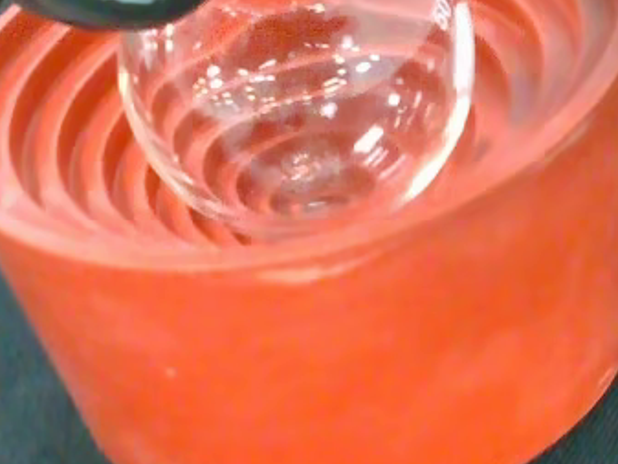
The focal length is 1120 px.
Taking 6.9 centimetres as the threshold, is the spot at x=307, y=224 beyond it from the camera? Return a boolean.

True

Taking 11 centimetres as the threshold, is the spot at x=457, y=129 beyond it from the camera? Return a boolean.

True

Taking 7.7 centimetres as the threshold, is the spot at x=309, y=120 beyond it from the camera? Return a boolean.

True

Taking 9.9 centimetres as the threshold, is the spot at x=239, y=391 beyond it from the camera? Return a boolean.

True

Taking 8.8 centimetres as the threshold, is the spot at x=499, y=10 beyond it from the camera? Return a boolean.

True

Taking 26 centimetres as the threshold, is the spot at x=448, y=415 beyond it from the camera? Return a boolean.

False

